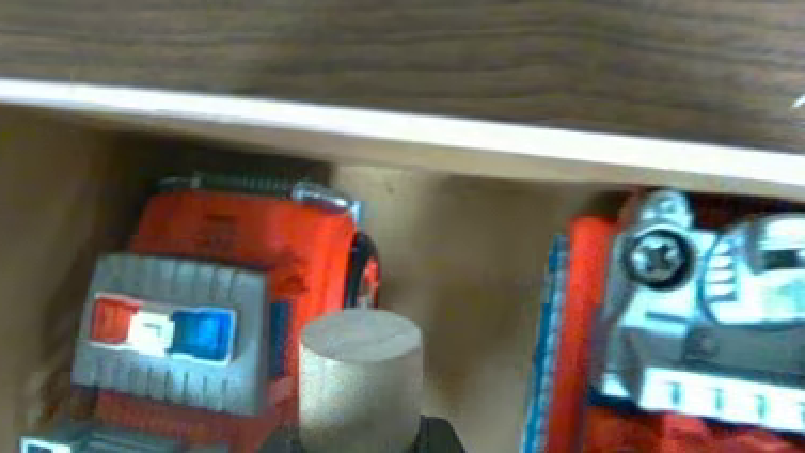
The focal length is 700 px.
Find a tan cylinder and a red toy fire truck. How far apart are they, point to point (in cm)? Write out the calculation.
Tan cylinder: at (359, 345), depth ≈ 8.5 cm
Red toy fire truck: at (735, 370), depth ≈ 12.5 cm
Offset in the image plane ≈ 7.1 cm
Depth offset = 12.5 − 8.5 = 4.0 cm
Distance = √(offset in the image plane² + depth offset²) = √(7.1² + 4.0²) = 8.1 cm
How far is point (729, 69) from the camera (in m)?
0.181
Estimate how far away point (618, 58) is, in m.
0.187
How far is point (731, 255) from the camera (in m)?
0.125
